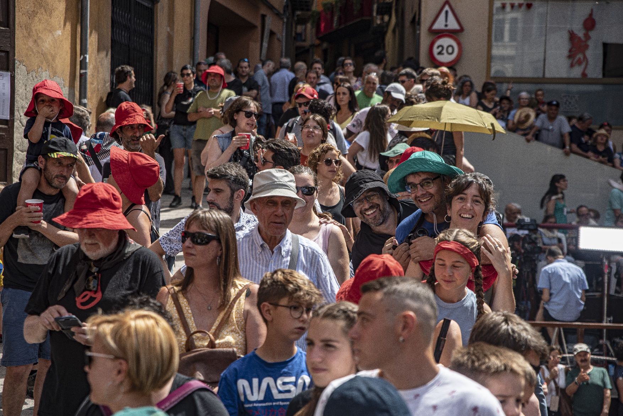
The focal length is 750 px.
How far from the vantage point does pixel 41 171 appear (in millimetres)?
4953

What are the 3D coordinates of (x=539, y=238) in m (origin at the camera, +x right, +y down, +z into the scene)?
(3.58, 0.49, 11.77)

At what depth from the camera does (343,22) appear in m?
41.5

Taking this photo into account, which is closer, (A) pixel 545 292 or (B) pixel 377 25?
(A) pixel 545 292

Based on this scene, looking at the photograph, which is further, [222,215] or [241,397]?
[222,215]

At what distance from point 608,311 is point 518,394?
1003 cm

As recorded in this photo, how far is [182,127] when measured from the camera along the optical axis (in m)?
10.8

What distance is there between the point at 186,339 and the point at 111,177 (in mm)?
2139

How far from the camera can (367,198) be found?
5152 millimetres

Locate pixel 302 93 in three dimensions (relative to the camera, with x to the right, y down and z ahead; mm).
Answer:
(-100, -1320, 8641)

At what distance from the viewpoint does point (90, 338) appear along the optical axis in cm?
264

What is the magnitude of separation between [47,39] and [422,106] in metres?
4.90

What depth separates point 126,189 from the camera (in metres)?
4.98

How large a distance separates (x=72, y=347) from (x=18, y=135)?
19.8ft

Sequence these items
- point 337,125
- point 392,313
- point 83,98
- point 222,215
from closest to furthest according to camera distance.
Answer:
point 392,313 → point 222,215 → point 337,125 → point 83,98

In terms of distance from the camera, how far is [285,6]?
26.1m

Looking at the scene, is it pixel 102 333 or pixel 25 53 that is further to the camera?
pixel 25 53

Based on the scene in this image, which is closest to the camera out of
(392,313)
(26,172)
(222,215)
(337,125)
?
(392,313)

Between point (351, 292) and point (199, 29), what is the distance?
1263cm

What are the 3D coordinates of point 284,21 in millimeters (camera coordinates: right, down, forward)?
(-942, -6449, 25938)

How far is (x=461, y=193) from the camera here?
176 inches

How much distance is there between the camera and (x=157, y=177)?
5117mm

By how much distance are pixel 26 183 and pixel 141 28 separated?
28.1 ft
